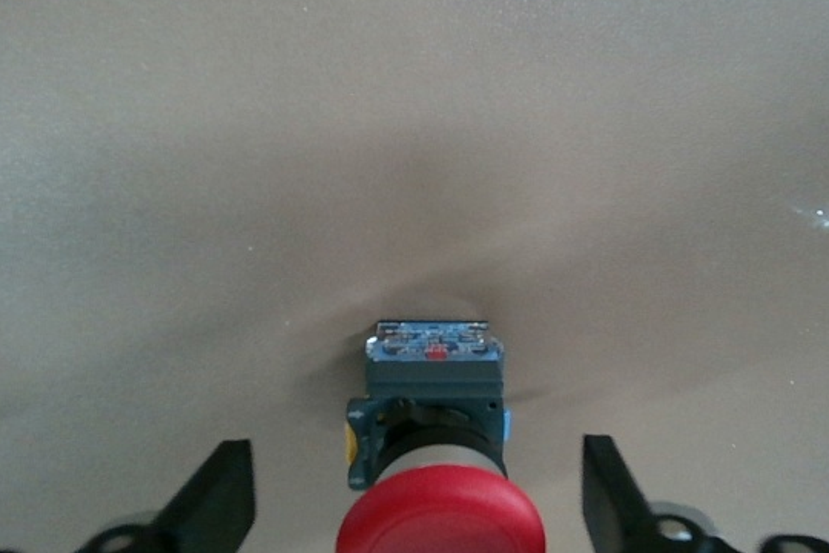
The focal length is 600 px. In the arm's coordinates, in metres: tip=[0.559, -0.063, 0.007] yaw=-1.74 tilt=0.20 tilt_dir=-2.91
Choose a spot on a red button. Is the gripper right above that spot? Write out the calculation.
Red button: at (439, 532)
Going straight down, the gripper lands at: (419, 419)
Offset right in the picture ≈ 0.004 m
Offset up in the picture ≈ 0.026 m (as if seen from straight overhead; perspective puts the point's pixel below the landing spot)
Picture right, in the arm's axes = (cos(yaw), sin(yaw)) = (cos(-1.74), sin(-1.74)) = (-0.168, -0.986)
Picture up, in the arm's axes = (-sin(yaw), cos(yaw)) = (0.986, -0.168)
Move = offset right × picture right + offset up × picture up = 0.004 × (-0.168, -0.986) + 0.026 × (0.986, -0.168) = (0.025, -0.008) m
Goal = tip + move = (0.559, -0.063) + (0.025, -0.008) = (0.584, -0.071) m
Length of the move = √(0.025² + (-0.008)²) = 0.026 m
Lined up (within 0.02 m)? 0.026 ≥ 0.02, so no
